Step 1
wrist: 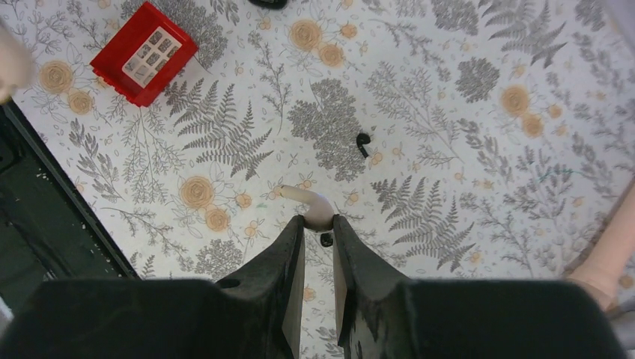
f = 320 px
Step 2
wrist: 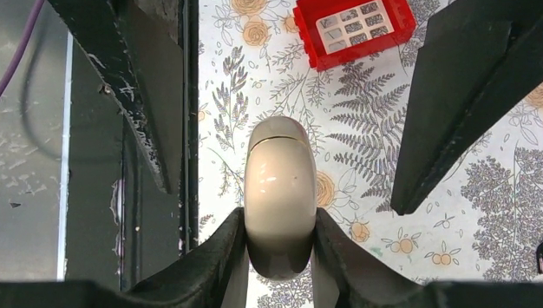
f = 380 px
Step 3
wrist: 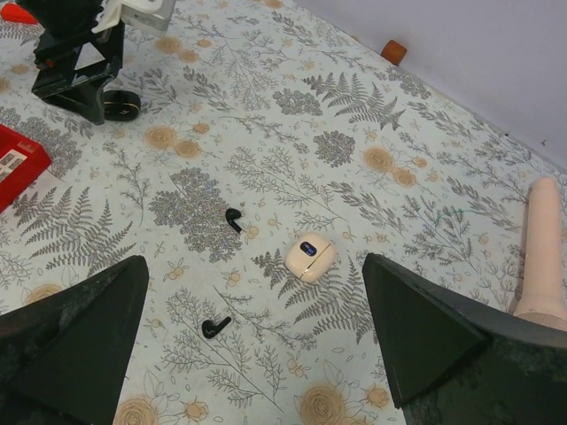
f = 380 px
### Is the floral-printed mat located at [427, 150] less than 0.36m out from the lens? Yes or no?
No

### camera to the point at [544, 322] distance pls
0.397m

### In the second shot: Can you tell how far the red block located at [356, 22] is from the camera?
0.383m

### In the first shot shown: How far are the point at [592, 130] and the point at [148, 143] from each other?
0.581m

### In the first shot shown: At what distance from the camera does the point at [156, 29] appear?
0.389m

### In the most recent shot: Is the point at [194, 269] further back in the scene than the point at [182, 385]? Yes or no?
Yes

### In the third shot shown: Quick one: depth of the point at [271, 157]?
0.497m

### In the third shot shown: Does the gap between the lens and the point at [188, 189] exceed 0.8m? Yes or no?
No

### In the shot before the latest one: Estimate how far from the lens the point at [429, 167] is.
0.121m

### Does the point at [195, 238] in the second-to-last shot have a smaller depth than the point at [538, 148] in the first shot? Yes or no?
Yes

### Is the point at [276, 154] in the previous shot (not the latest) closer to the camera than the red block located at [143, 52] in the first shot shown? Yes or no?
Yes

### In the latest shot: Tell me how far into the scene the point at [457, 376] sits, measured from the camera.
0.083m

